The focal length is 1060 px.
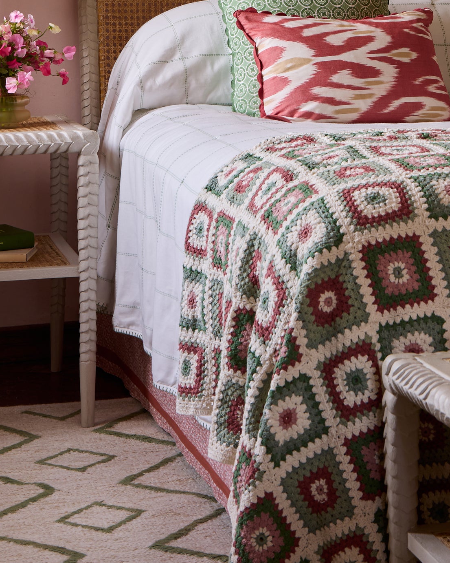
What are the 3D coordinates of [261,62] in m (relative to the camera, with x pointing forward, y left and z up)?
(2.47, -0.09, 0.52)

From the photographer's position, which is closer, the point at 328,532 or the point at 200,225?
the point at 328,532

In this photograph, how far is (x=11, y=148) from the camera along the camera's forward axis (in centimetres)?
241

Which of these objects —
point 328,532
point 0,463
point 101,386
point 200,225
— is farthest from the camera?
point 101,386

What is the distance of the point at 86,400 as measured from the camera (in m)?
2.53

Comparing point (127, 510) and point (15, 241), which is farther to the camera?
point (15, 241)

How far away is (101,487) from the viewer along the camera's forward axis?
2.18m

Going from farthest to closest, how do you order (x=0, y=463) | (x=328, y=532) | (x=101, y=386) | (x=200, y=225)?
(x=101, y=386), (x=0, y=463), (x=200, y=225), (x=328, y=532)

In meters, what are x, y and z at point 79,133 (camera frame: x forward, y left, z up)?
(2.45, 0.34, 0.35)

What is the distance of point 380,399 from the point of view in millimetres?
1485

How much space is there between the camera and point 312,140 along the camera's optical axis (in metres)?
1.92

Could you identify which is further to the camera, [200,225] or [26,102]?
[26,102]

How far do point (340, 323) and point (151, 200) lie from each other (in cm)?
92

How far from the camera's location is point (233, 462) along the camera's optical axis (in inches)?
65.6

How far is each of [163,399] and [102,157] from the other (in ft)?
2.38

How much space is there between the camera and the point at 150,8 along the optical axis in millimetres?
3012

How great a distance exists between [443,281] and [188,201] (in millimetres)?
660

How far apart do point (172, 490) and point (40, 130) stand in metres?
0.91

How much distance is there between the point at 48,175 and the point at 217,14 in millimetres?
727

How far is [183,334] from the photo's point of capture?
1.92 m

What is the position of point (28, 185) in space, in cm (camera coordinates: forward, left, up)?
(306, 57, 28)

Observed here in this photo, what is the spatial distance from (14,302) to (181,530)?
51.6 inches

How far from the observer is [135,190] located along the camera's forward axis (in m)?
2.44
